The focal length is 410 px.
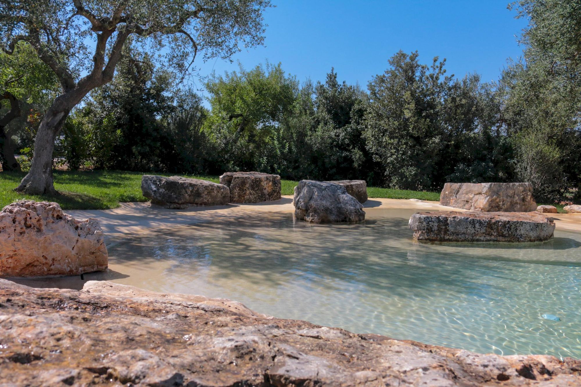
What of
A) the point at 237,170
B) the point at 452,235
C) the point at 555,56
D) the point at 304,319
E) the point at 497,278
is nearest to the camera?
the point at 304,319

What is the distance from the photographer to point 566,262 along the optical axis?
6848 millimetres

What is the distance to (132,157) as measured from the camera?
68.3ft

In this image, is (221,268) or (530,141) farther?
(530,141)

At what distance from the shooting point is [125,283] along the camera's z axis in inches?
202

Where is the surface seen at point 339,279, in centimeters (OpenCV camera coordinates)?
(67, 119, 560)

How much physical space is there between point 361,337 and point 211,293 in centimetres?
291

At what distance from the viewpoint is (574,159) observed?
62.8 ft

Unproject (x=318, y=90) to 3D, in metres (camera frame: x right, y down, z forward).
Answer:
(1.62, -6.01, 23.66)

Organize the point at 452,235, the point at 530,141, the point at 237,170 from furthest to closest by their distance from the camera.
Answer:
the point at 237,170
the point at 530,141
the point at 452,235

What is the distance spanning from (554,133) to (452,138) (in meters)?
4.33

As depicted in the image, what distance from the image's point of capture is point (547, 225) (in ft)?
28.9

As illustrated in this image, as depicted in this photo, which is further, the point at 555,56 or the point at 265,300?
the point at 555,56

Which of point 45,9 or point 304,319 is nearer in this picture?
point 304,319

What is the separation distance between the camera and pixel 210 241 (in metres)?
7.91

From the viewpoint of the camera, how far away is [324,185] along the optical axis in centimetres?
1157

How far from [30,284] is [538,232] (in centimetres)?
927

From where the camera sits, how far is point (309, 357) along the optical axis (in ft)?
5.98

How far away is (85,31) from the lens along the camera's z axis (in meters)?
11.7

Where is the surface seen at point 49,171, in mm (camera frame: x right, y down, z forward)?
(-6615, -597, 11117)

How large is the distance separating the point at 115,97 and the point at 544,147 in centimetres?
1995

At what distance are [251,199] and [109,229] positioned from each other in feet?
20.4

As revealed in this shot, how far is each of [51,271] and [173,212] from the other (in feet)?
20.6
